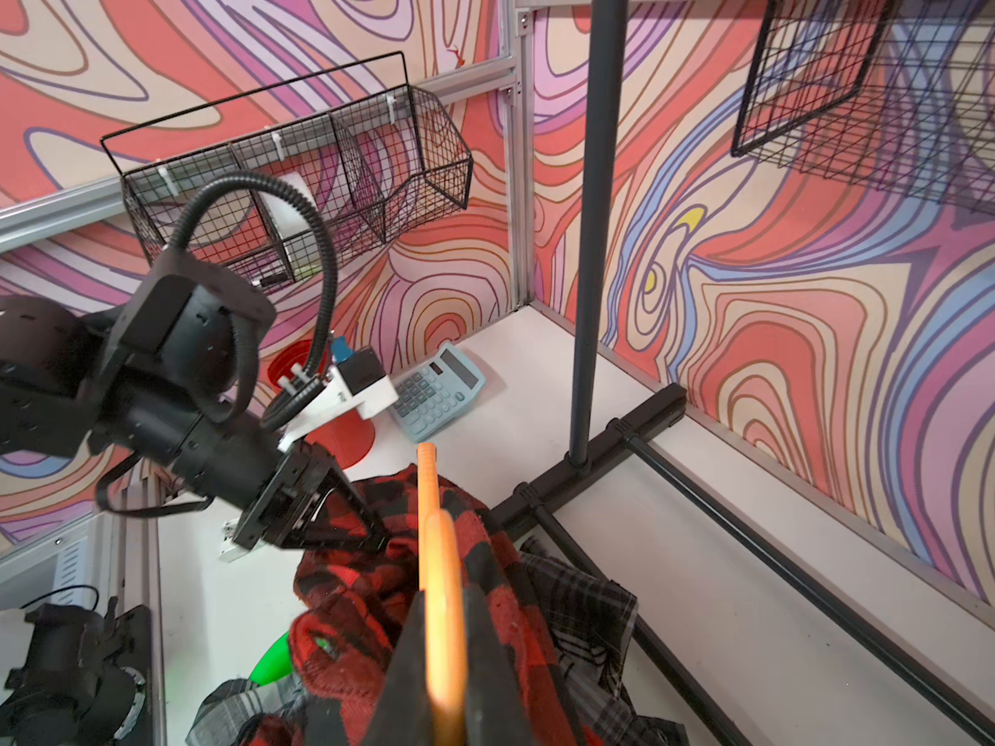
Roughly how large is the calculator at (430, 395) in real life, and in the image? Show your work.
Real span ≈ 14.7 cm
Edge pixels: (398, 423), (472, 362)
Span in the image = √((472 − 398)² + (423 − 362)²) = 96 px
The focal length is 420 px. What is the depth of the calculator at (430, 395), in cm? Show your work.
Depth = focal length × real span ÷ span in the image = 420 × 14.7 ÷ 96 = 64.3 cm
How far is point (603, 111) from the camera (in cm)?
28.2
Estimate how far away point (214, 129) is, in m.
0.49
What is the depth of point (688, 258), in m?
0.56
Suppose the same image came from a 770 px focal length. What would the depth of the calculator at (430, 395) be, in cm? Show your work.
Depth = focal length × real span ÷ span in the image = 770 × 14.7 ÷ 96 = 117.9 cm
